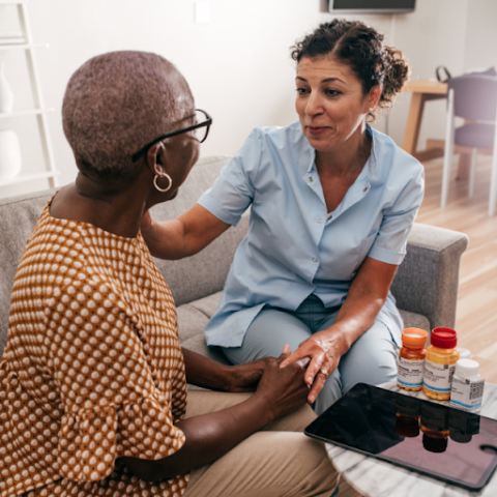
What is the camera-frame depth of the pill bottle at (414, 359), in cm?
99.3
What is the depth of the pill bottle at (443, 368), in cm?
95.7
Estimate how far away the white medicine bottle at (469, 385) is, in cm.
92.4
